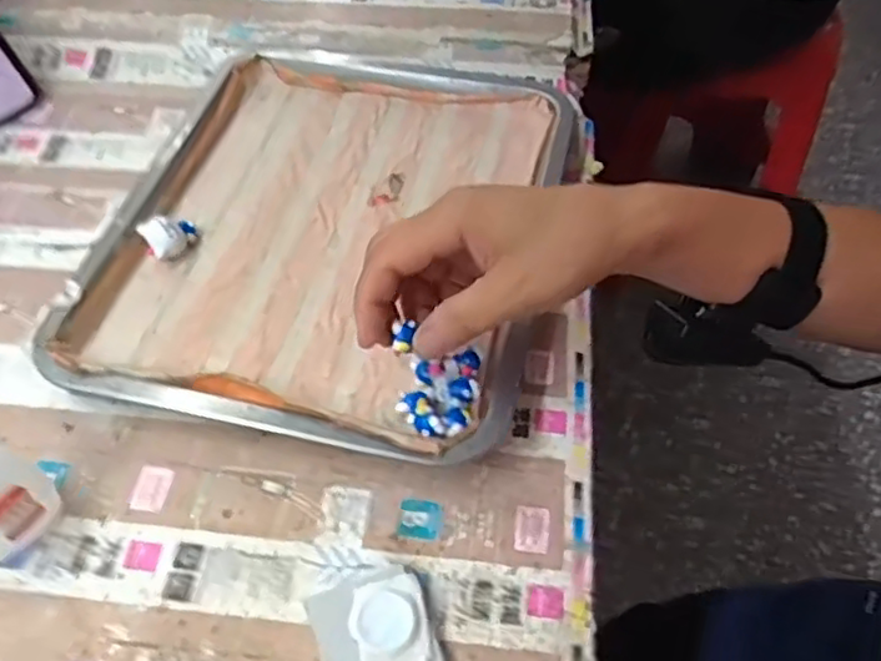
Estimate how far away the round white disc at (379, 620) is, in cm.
33.5
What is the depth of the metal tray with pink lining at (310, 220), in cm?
48.9
